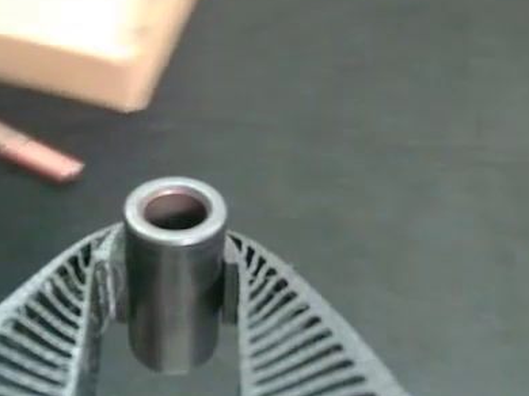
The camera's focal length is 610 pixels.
gripper opening for the sleeve:
0.7 inches
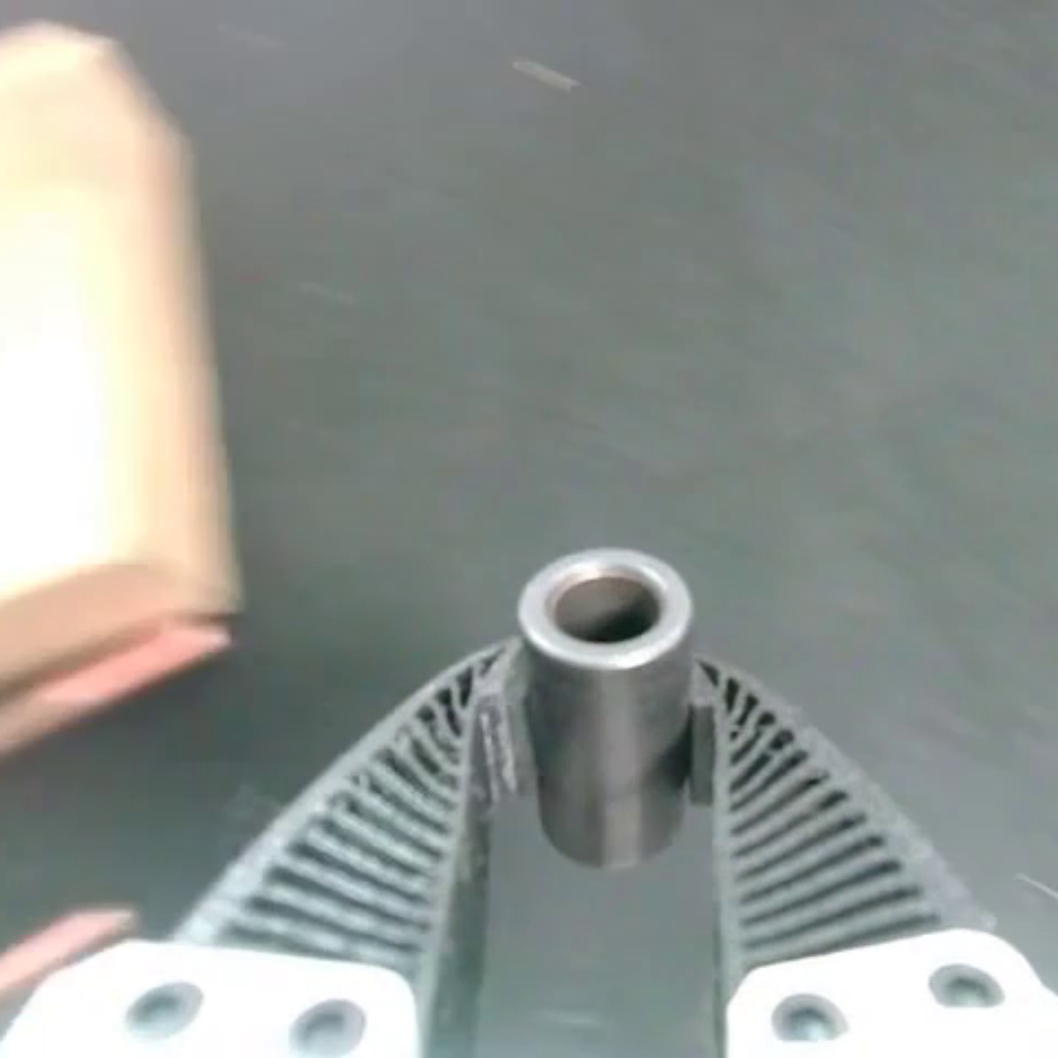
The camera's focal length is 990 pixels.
gripper opening for the black sleeve:
0.8 inches
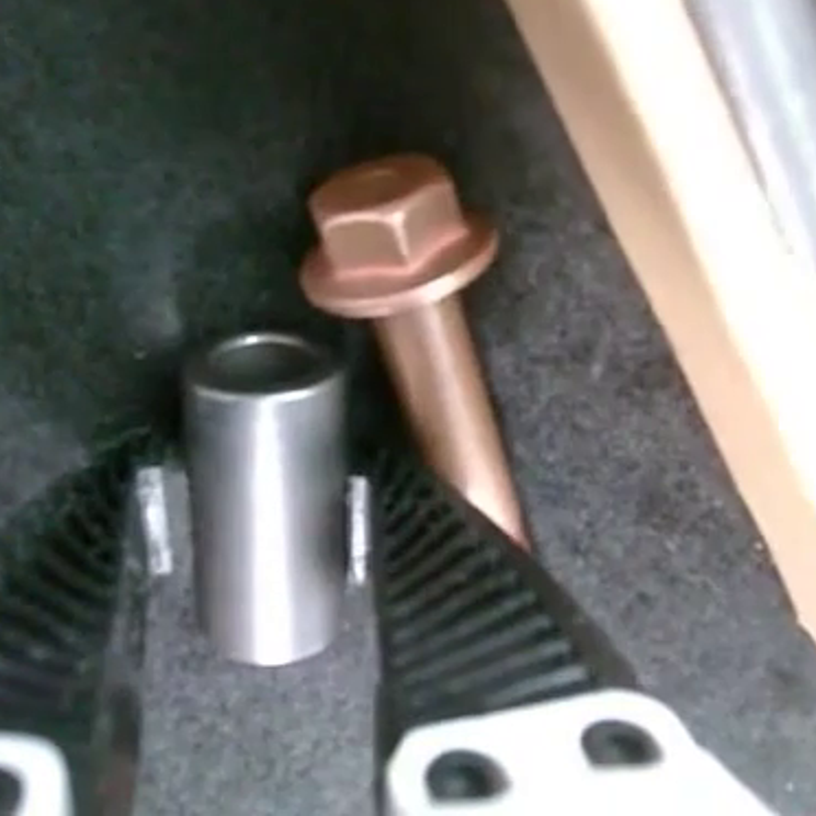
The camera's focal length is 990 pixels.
gripper opening for the grey sleeve:
0.7 inches
